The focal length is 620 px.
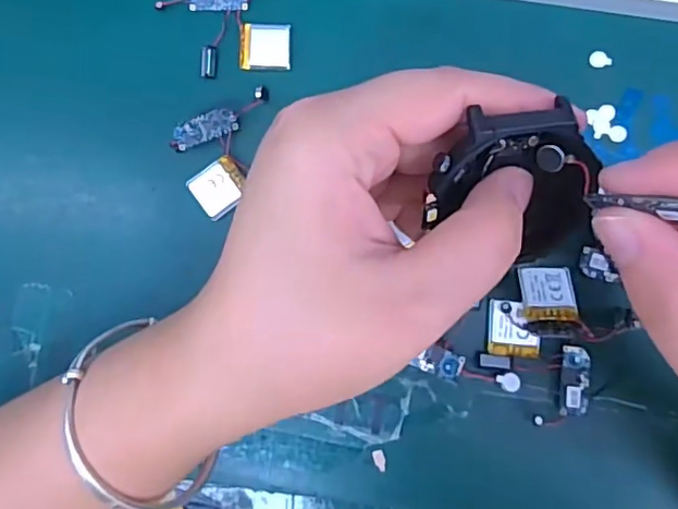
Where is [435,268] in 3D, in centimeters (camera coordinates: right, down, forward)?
(2.4, 0.3, 15.7)

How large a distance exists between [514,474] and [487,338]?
57 millimetres

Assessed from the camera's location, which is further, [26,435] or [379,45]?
[379,45]

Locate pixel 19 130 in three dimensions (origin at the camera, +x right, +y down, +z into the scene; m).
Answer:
(-0.159, -0.062, 0.297)

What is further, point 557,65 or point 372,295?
point 557,65

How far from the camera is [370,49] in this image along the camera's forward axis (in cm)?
28.0

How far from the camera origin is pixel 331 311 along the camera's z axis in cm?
15.8

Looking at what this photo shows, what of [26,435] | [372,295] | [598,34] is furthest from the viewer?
[598,34]

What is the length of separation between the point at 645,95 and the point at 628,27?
31 mm

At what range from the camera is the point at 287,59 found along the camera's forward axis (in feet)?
0.90

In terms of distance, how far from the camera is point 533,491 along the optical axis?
28.0 centimetres

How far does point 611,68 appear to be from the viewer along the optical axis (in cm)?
27.0

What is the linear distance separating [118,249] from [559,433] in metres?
0.21

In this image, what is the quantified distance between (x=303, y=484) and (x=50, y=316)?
0.14 meters

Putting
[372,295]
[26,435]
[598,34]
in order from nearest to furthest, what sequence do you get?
[372,295]
[26,435]
[598,34]

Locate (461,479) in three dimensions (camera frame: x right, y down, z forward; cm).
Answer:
(5.2, 9.3, 28.4)

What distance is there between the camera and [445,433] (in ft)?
0.93

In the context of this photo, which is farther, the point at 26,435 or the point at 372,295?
the point at 26,435

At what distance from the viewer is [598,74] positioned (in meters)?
0.27

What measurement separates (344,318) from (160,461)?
79 millimetres

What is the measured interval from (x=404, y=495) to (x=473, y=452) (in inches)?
1.38

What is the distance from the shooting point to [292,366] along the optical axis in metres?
0.17

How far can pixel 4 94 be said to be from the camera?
30.0cm
